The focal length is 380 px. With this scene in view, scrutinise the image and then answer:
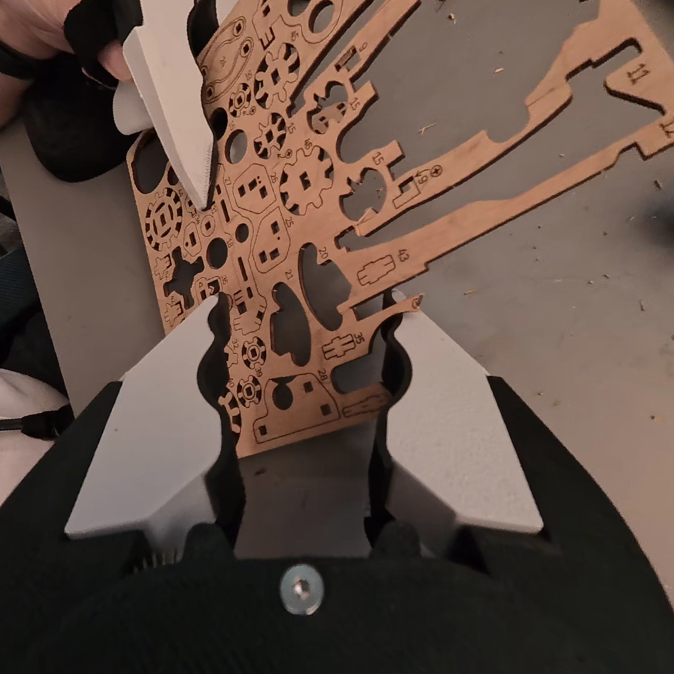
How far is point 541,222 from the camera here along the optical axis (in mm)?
164

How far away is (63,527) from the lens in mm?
59

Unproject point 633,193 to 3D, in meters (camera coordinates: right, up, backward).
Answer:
(0.117, 0.058, -0.160)

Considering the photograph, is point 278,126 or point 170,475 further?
point 278,126

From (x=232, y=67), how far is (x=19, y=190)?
20.8 cm

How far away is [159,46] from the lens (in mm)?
132

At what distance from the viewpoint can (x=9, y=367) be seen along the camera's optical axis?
14.12 inches

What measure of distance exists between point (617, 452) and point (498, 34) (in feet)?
0.68

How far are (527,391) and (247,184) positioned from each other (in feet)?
0.43

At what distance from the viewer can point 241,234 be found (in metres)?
0.15

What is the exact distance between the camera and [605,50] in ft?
0.28

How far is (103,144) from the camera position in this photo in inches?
8.82

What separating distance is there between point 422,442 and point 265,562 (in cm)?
3.8

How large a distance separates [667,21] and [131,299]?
28.9 centimetres

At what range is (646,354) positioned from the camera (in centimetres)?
14.1

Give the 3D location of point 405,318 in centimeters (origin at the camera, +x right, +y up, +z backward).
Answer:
(2.0, 0.6, -11.6)

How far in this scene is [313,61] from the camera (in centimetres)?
12.7

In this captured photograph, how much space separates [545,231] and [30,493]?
18.5cm

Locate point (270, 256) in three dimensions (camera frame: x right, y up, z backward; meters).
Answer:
(-0.026, 0.031, -0.142)
